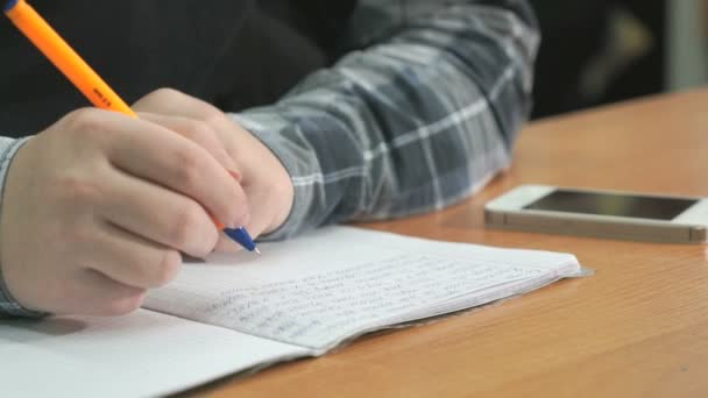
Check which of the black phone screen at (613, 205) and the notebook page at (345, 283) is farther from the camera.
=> black phone screen
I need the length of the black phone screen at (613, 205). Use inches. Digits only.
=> 3.1
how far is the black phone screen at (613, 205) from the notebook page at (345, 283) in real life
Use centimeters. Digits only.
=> 17.0
